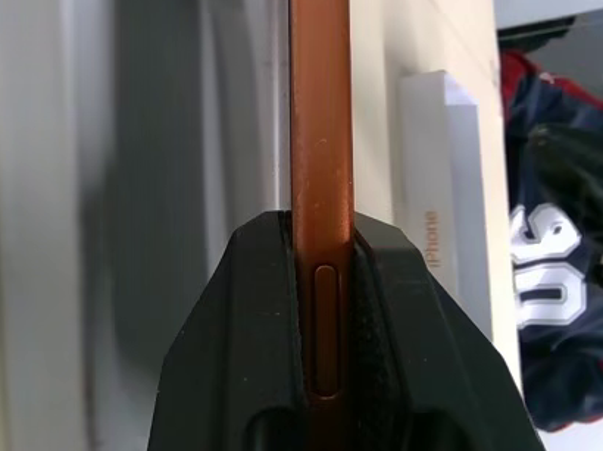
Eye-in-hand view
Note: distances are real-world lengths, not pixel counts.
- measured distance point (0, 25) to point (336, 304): 3.1 inches
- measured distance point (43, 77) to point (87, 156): 0.7 inches
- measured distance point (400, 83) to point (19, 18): 9.6 inches
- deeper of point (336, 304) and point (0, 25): point (0, 25)
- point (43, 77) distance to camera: 4.2 inches
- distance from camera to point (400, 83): 12.6 inches
